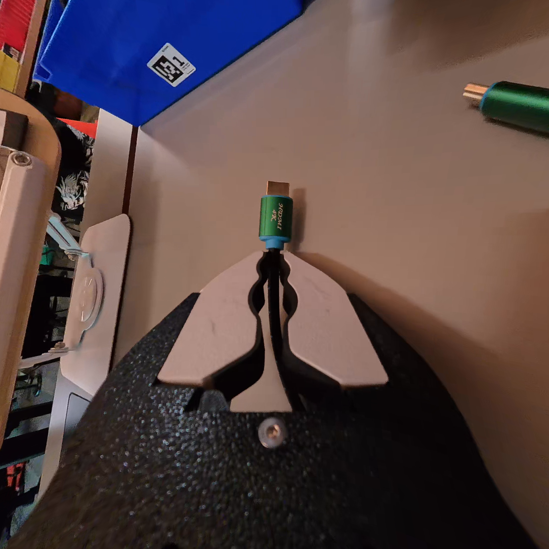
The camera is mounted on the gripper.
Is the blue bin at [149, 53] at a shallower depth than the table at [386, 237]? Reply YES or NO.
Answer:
NO
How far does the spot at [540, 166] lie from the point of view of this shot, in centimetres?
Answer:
9.2 cm
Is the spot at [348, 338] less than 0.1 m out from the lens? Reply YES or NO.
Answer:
YES
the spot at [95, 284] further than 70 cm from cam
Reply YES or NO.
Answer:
NO
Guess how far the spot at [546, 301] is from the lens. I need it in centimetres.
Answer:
8.6 cm
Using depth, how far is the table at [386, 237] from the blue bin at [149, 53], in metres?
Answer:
0.274 m
